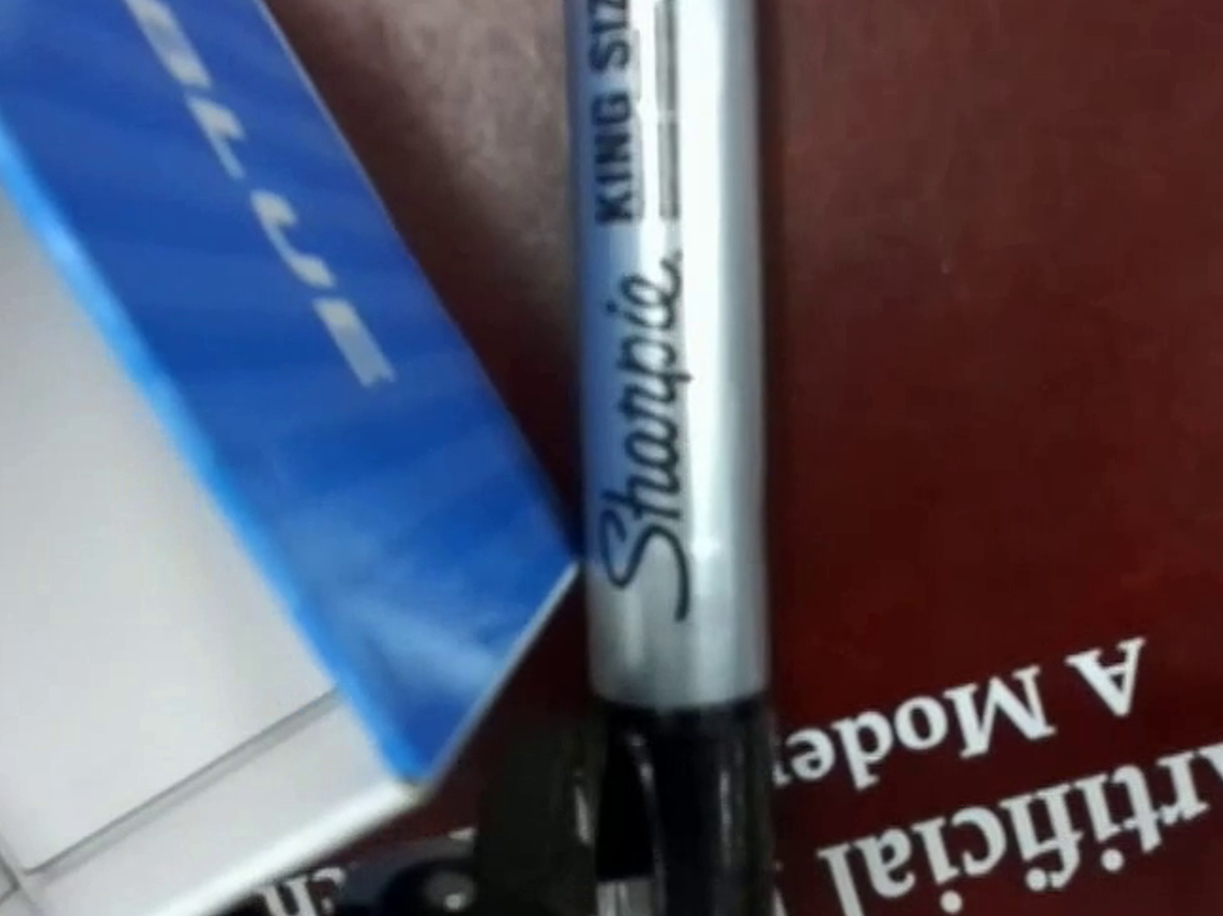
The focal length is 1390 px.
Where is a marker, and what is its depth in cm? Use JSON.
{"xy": [673, 324], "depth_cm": 15.4}
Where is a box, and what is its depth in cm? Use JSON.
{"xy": [248, 286], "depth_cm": 10.7}
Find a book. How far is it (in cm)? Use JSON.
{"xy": [1066, 345], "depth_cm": 16.6}
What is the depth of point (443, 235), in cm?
17.1
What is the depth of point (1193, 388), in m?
0.17
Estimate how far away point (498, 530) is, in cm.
13.9
